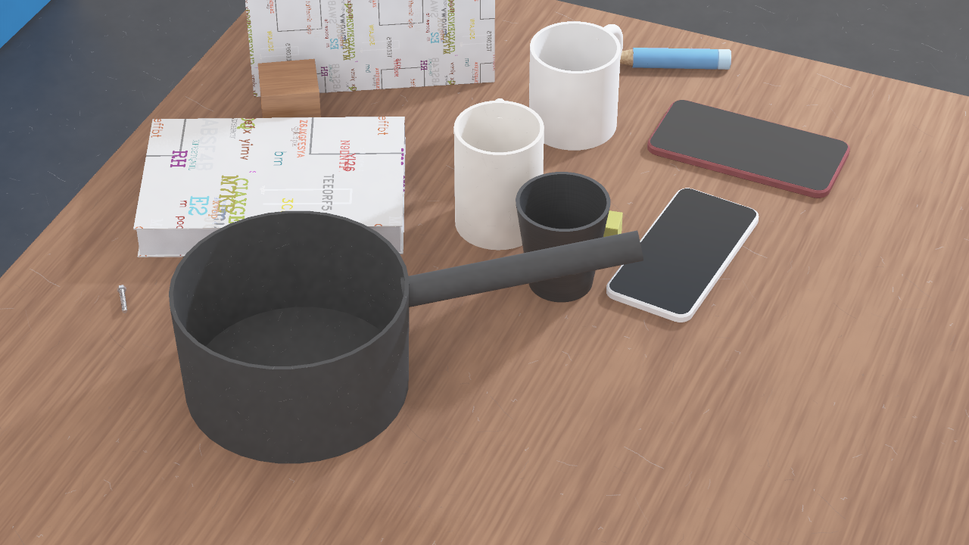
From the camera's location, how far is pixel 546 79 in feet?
5.52

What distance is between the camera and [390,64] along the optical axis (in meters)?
1.77

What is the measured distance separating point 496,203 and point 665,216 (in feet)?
0.48

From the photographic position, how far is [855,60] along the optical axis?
311.2cm

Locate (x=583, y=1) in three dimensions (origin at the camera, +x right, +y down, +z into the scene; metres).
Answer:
(0.157, -0.429, 3.234)

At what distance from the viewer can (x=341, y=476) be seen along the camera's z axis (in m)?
1.44

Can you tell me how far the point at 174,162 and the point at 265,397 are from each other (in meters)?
0.33

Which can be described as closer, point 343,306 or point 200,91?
point 343,306

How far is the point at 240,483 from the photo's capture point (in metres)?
1.43

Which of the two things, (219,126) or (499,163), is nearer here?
(499,163)

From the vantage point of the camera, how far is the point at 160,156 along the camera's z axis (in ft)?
5.47

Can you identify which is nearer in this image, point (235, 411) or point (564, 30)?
point (235, 411)

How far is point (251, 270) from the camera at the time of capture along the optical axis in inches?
60.29

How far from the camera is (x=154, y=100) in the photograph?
303.5 cm

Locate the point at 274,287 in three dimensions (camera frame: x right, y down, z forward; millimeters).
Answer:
(-160, 11, 1549)

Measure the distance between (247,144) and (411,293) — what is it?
0.30 metres

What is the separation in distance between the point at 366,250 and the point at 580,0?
5.889ft
